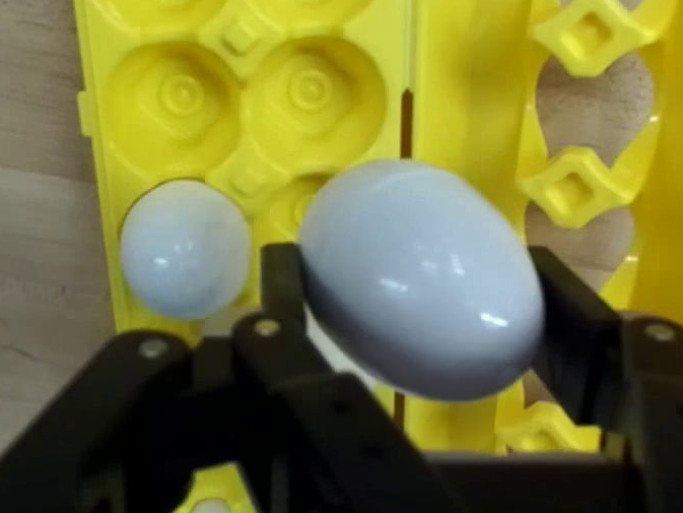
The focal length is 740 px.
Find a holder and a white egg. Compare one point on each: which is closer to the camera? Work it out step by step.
Holder: at (242, 38), depth: about 23.3 cm
White egg: at (402, 254), depth: about 14.4 cm
Compare the depths: 14.4 < 23.3
Closer: white egg
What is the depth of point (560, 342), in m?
0.143
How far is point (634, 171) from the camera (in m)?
0.239
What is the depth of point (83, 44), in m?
0.235
